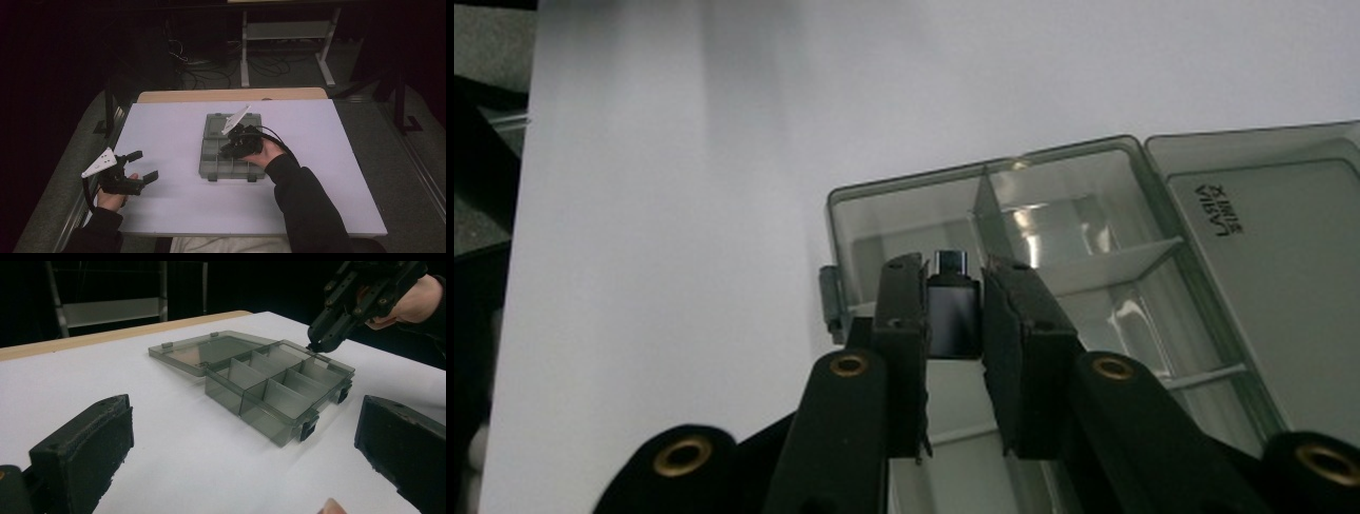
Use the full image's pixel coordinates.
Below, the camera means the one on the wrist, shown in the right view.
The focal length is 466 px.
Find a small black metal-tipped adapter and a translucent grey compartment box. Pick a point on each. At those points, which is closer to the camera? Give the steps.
Small black metal-tipped adapter: at (951, 311), depth ≈ 8.9 cm
Translucent grey compartment box: at (1098, 215), depth ≈ 22.2 cm
Compare the depths: 8.9 < 22.2
Closer to the camera: small black metal-tipped adapter
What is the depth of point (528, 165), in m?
0.245
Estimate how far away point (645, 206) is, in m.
0.232
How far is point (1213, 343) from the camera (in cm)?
17.0
